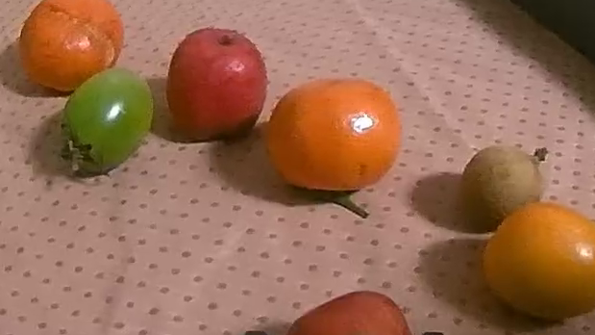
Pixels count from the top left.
What's the minimum gripper opening that fits around the red apple seen at [214, 84]? No need to be exact. 3 cm
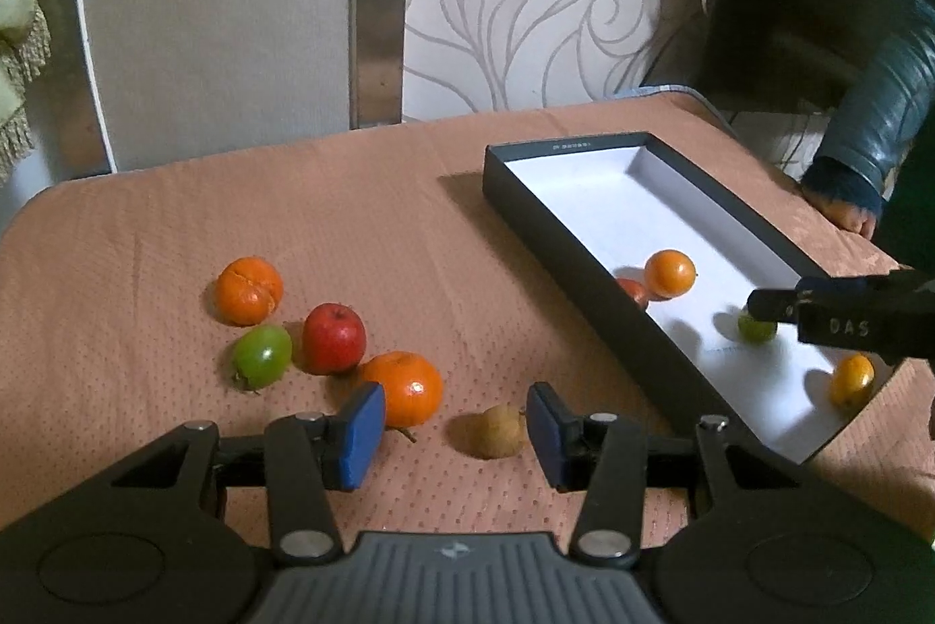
What's the minimum gripper opening that fits around the small red fruit seen at [332, 338]? No need to be exact. 3 cm
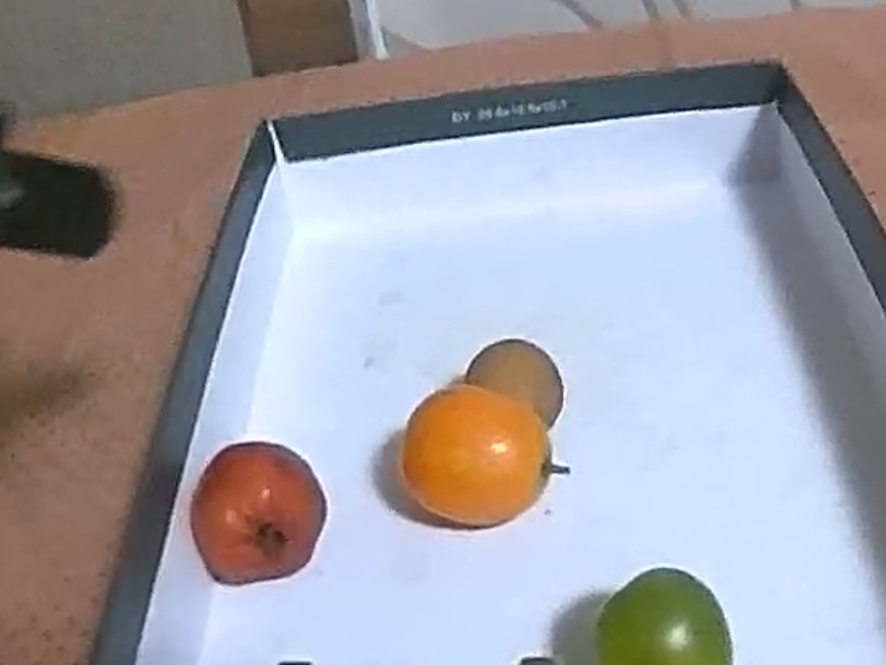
What's the minimum gripper opening that fits around the red fruit seen at [259, 507]? No need to be exact. 3 cm
